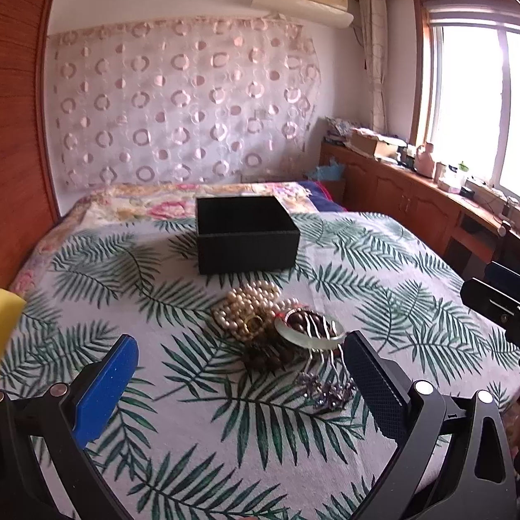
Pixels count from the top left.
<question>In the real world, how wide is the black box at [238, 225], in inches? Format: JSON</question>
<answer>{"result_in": 4.8}</answer>
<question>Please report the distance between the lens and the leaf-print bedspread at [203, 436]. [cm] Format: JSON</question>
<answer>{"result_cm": 15.9}</answer>
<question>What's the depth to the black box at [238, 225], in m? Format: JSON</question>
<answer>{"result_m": 0.411}</answer>
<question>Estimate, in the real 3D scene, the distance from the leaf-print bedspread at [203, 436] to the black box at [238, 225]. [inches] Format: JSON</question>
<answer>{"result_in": 12.5}</answer>
